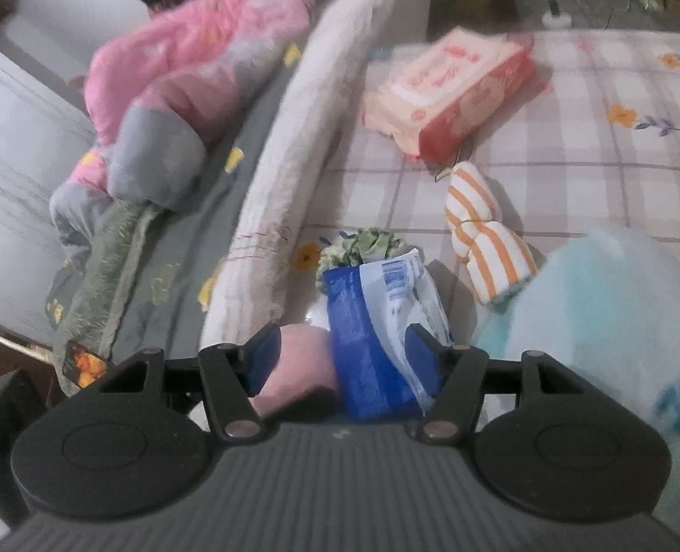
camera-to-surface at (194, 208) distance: 0.529 m.
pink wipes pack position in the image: (449, 91)
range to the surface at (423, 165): 0.338 m.
